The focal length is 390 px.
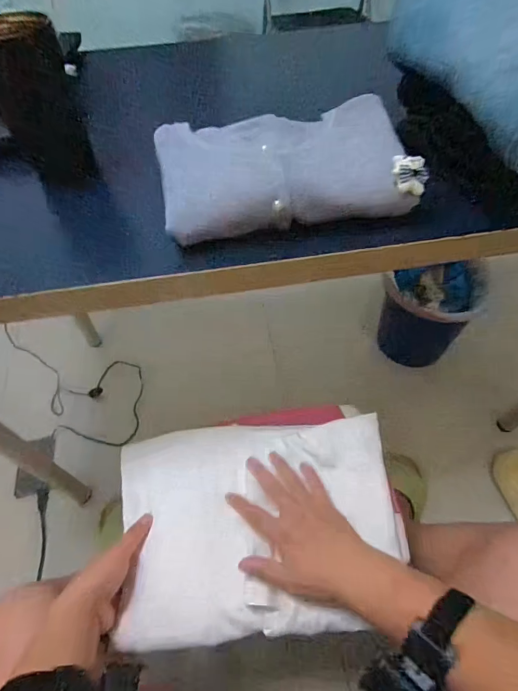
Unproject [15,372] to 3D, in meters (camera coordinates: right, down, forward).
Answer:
(-0.615, 0.068, 0.994)

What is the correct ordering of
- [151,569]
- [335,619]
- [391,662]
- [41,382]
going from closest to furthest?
1. [391,662]
2. [335,619]
3. [151,569]
4. [41,382]

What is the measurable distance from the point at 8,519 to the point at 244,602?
0.816 metres

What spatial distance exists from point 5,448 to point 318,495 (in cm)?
58.6

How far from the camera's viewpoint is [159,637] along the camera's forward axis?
42.7 cm

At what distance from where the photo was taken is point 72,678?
34.1 cm

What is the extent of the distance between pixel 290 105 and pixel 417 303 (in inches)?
22.67

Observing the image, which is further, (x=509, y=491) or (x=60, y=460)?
(x=60, y=460)

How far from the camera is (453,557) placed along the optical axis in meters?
0.537

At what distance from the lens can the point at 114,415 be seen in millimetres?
1154

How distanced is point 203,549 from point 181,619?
0.237 feet

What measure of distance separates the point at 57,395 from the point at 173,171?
0.888 metres

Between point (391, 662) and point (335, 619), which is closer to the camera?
point (391, 662)

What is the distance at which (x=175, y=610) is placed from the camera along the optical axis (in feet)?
1.449

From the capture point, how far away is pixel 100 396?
114.0cm

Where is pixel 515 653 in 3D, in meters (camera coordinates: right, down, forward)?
(0.201, 0.242, 0.309)

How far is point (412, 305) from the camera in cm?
105.8

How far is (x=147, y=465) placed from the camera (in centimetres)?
52.6

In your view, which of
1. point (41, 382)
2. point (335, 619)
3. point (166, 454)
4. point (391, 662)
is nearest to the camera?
point (391, 662)

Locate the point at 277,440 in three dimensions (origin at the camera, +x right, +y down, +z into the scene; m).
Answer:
(0.025, 0.126, 0.518)

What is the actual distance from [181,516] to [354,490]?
0.218 metres

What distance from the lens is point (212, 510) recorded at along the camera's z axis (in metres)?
0.490

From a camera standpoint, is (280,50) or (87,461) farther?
(87,461)
